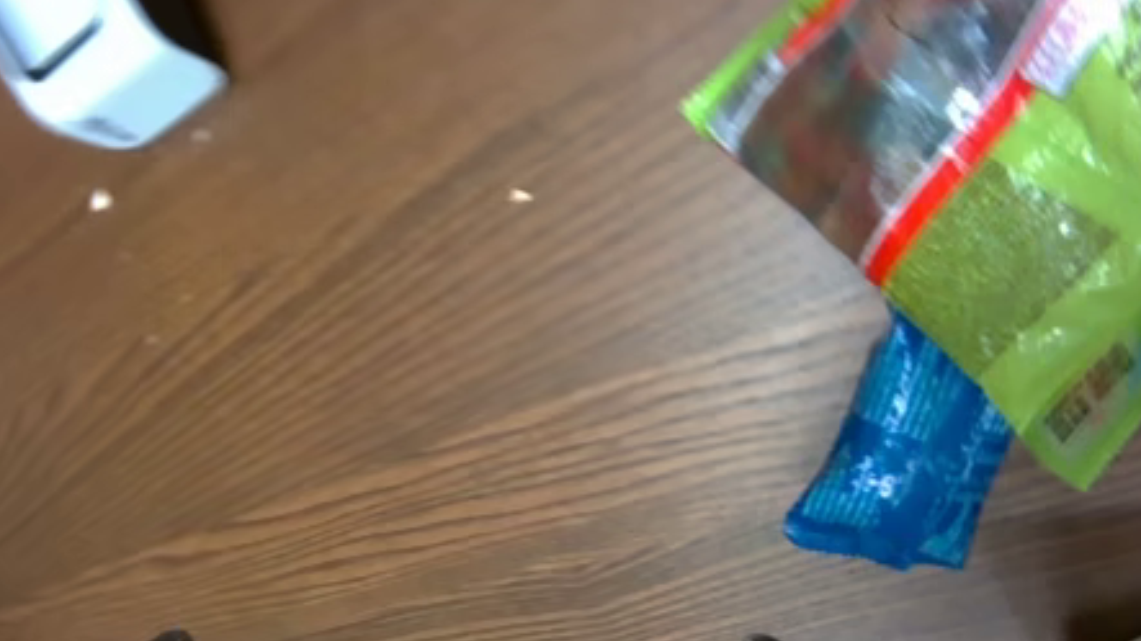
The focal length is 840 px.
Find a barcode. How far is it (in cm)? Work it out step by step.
Location: (1113, 366)
Edge pixels: (1052, 434), (1128, 350)
Size in the image = √((1128 - 1052)² + (434 - 350)²) = 113 px
Physical size ≈ 3.0 cm
Depth = focal length × physical size / size in the image = 840 × 3.0 / 113 = 22.3 cm
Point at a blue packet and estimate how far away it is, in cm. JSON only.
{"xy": [889, 505], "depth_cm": 28.1}
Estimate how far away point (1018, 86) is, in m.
0.22
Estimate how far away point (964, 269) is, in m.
0.24
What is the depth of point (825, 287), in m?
0.31
